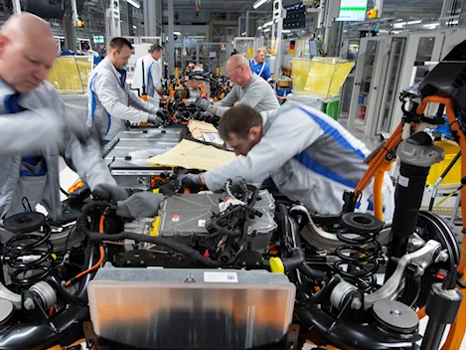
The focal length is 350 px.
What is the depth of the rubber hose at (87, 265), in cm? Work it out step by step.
Edges: (94, 246), (78, 297)
Physical size ≈ 21.3 cm
Size in the image = √((94 − 78)² + (297 − 246)²) = 53 px
Distance = focal length × physical size / size in the image = 350 × 21.3 / 53 = 140.7 cm
